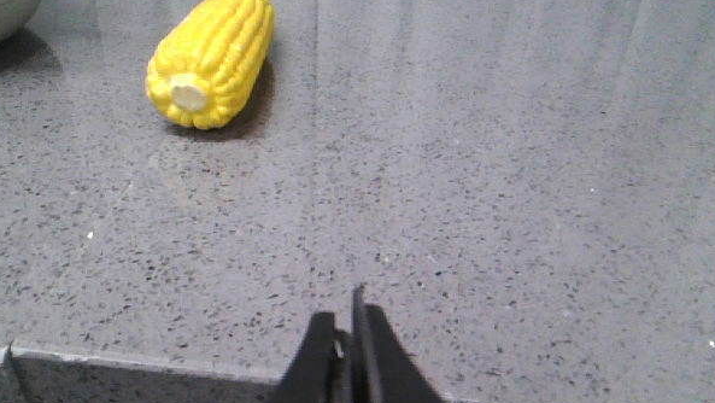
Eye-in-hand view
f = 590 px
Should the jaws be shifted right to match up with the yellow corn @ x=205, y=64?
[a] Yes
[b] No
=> [b]
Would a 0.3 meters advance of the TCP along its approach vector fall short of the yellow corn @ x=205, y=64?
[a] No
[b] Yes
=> [a]
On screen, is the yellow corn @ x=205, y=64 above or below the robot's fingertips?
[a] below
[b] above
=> [b]
